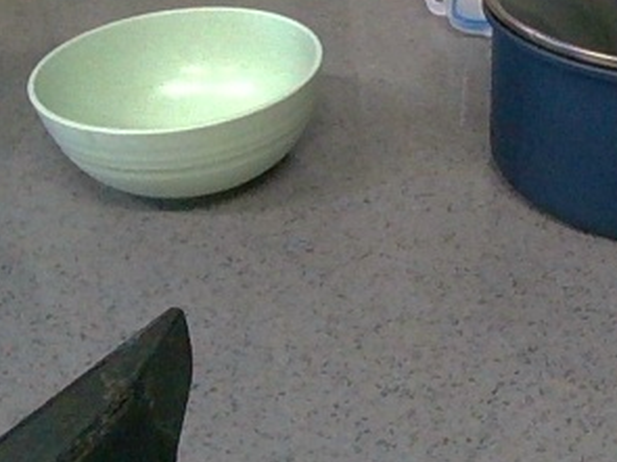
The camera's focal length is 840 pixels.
Let me know the depth of the spot at pixel (528, 15). Use centimetres. Answer in JSON.
Answer: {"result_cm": 33.0}
Let me know the depth of the spot at pixel (356, 101). Use centimetres. Answer in JSON.
Answer: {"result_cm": 46.5}
Let me know the depth of the spot at pixel (34, 329). Use centimetres. Answer in JSON.
Answer: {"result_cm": 34.1}
Let me know the depth of the spot at pixel (124, 437). Use centimetres. Answer in JSON.
Answer: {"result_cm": 8.8}
Let me know the depth of the spot at pixel (379, 76). Use centimetres. Answer in JSON.
Answer: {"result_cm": 48.9}
